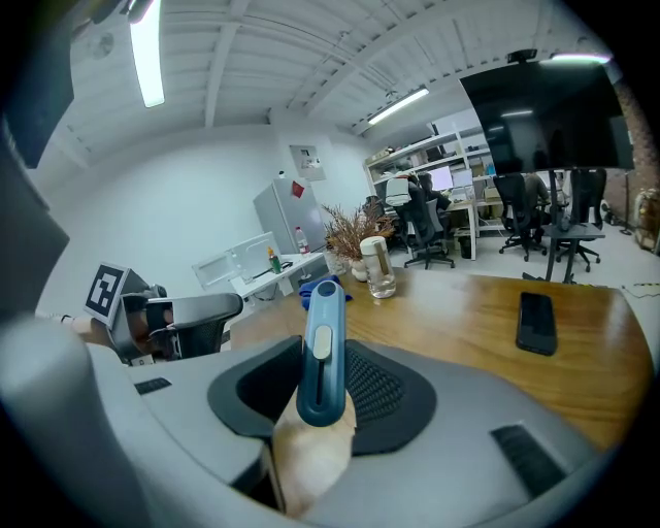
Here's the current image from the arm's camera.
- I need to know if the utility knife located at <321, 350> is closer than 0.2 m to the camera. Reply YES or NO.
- YES
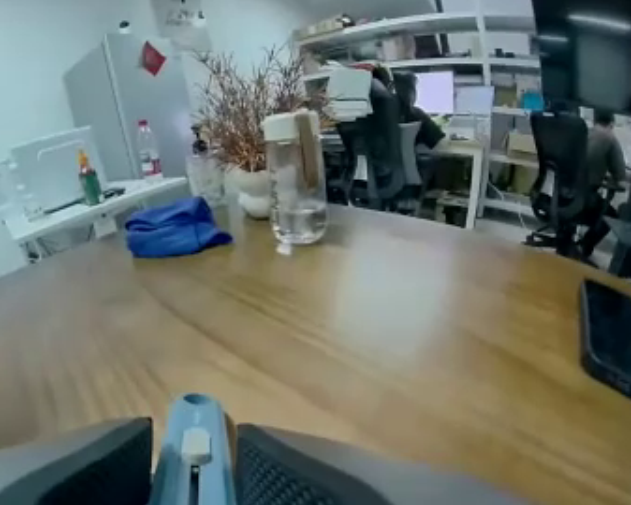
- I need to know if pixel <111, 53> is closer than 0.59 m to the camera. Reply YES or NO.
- NO
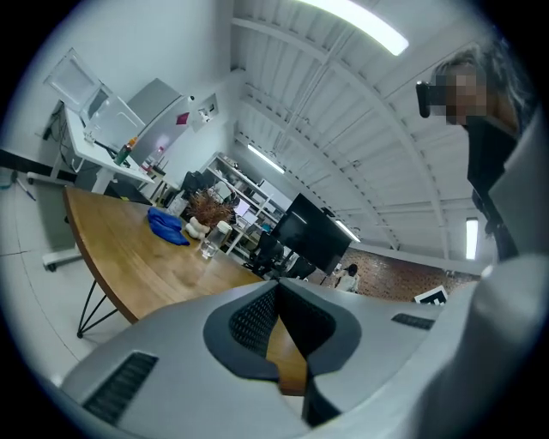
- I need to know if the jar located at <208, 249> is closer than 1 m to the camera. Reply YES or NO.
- YES
